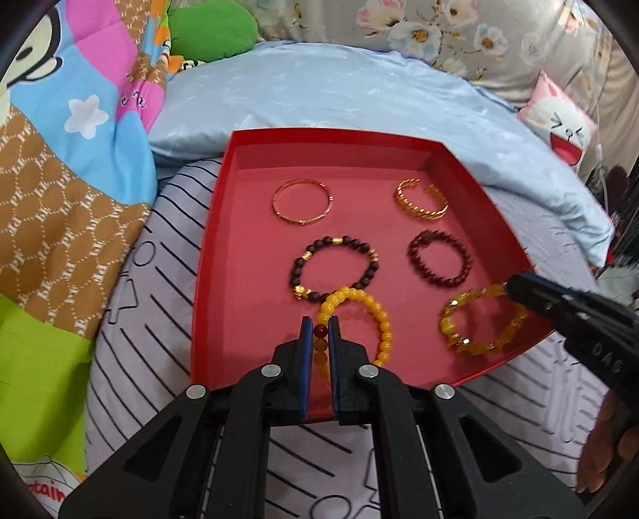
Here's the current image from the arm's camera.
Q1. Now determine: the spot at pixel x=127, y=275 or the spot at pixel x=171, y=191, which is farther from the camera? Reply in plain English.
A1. The spot at pixel x=171, y=191 is the farther one.

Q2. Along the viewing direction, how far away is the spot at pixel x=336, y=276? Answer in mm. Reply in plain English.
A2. Looks like 181 mm.

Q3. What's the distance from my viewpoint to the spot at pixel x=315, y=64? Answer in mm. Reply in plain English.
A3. 474 mm, roughly.

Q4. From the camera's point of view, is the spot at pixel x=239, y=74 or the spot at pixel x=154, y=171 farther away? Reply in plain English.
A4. Looks like the spot at pixel x=239, y=74.

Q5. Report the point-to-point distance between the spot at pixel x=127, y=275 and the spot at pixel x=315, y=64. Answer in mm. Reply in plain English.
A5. Roughly 610 mm.

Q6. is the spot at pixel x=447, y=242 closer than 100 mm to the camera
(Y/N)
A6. N.

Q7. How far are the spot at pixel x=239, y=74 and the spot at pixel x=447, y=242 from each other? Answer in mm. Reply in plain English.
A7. Around 494 mm.

